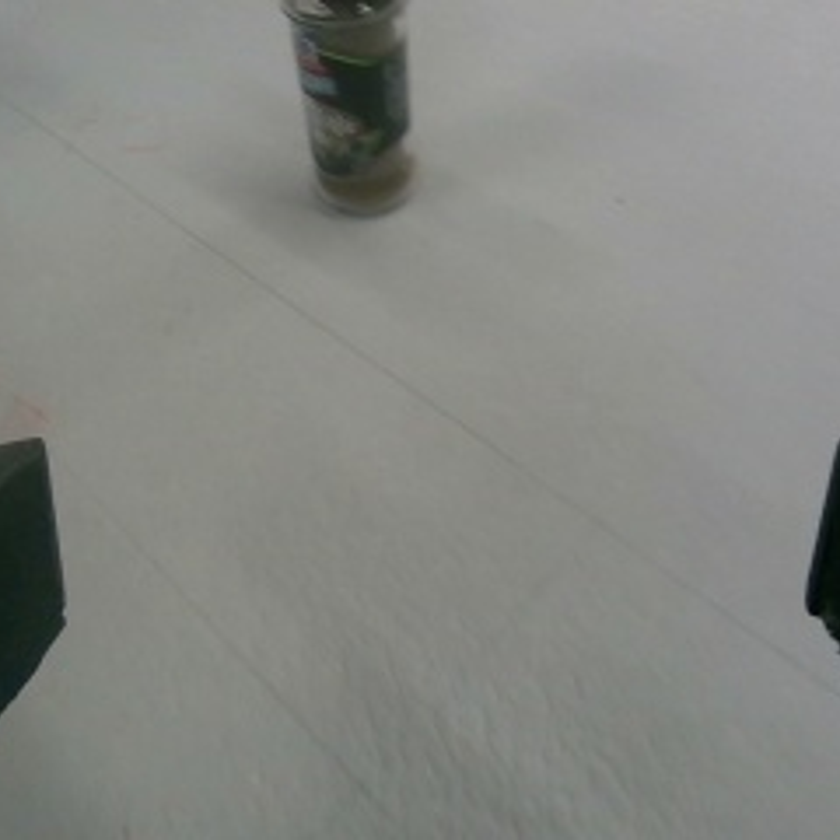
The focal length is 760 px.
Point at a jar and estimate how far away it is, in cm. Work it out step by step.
Position in the image: (344, 61)
Opposite edges: (307, 108), (408, 103)
Size in the image = sqrt((408 - 307)**2 + (108 - 103)**2) = 101 px
Real size ~ 3.4 cm
Distance from the camera = focal length * real size / size in the image = 760 * 3.4 / 101 = 25.6 cm
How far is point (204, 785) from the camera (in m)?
0.179
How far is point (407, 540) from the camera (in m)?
0.211
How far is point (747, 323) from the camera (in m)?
0.244
